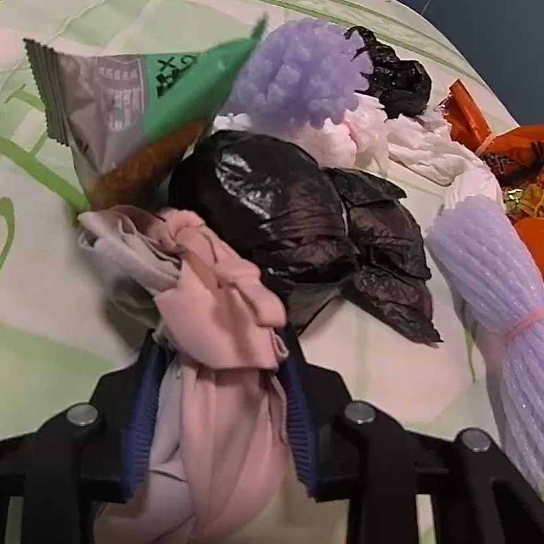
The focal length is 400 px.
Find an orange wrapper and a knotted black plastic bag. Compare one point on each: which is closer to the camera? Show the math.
Orange wrapper: pixel (538, 163), depth ≈ 20.5 cm
Knotted black plastic bag: pixel (262, 195), depth ≈ 11.3 cm
Depths: 11.3 < 20.5
Closer to the camera: knotted black plastic bag
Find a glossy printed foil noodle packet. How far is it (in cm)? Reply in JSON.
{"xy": [130, 116], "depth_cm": 10.1}
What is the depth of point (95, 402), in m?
0.08
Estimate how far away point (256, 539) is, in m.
0.09
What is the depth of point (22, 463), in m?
0.06
